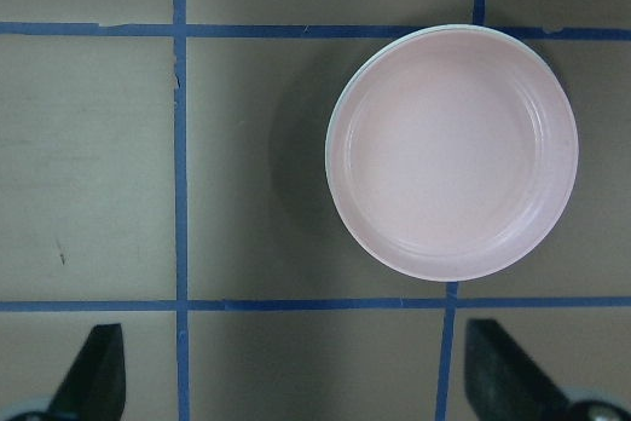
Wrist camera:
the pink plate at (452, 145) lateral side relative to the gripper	Right
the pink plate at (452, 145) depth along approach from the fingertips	31.5cm
